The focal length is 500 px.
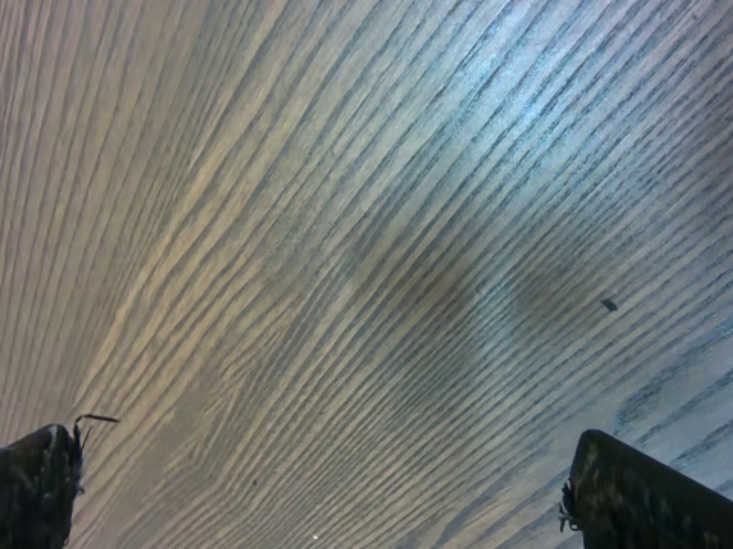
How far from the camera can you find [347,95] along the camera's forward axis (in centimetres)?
16.0

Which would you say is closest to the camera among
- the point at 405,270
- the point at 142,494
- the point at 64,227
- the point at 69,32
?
the point at 405,270

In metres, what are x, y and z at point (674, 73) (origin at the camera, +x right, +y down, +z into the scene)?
(0.074, -0.049, 0.124)

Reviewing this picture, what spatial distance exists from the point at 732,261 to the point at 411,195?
8.6 cm

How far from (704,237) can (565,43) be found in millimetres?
61

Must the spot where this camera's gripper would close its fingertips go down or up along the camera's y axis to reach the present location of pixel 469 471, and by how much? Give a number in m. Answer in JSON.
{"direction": "down", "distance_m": 0.035}

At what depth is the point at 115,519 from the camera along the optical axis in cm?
29.1

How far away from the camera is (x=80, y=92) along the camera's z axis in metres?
0.211

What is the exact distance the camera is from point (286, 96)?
6.66 inches

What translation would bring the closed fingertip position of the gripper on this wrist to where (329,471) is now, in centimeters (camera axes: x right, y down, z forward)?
(-0.9, 4.8, 11.1)

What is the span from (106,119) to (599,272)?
0.203 meters

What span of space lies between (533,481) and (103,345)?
213mm

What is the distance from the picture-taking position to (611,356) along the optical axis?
148 millimetres

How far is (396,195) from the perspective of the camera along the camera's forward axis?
16.2cm

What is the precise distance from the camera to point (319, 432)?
0.202m

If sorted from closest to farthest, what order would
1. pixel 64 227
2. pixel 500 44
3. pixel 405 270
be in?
pixel 500 44 < pixel 405 270 < pixel 64 227

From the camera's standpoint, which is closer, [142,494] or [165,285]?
[165,285]

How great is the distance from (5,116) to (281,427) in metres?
0.210

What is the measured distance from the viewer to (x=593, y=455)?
9.3 centimetres

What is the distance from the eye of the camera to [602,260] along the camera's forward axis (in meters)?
0.142

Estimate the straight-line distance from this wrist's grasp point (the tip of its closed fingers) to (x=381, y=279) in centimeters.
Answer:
8.5

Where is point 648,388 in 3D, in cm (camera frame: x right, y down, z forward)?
(8.0, 3.2, 14.6)

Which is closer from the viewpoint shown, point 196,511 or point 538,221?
point 538,221

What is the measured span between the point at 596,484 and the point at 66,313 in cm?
26.5

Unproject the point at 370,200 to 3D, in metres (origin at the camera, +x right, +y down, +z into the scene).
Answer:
(0.001, -0.025, 0.166)

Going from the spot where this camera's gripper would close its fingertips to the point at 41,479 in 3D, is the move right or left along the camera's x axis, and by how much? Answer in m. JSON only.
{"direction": "left", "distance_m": 0.047}

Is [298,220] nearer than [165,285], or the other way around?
[298,220]
